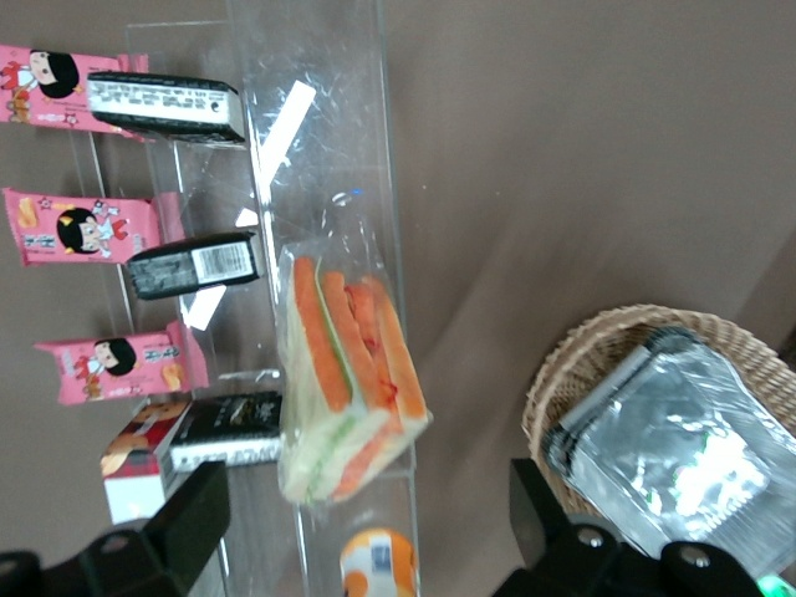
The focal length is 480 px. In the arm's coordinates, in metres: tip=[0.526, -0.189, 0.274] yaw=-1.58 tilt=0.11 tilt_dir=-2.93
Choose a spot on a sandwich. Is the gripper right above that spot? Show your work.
Sandwich: at (348, 378)
Going straight down, the gripper lands at: (376, 420)
Offset right in the image ≈ -0.011 m
Offset up in the image ≈ 0.012 m
Image right, in the arm's axes = (cos(yaw), sin(yaw)) = (cos(-1.58), sin(-1.58)) = (-0.009, -1.000)
Image up, in the arm's axes = (-sin(yaw), cos(yaw)) = (1.000, -0.009)
Move = offset right × image right + offset up × image up = -0.011 × (-0.009, -1.000) + 0.012 × (1.000, -0.009) = (0.012, 0.011) m
Target = tip + move = (0.526, -0.189) + (0.012, 0.011) = (0.538, -0.178) m
Length of the move = √(0.012² + 0.011²) = 0.016 m
Lined up (within 0.02 m)? 0.016 < 0.02, so yes
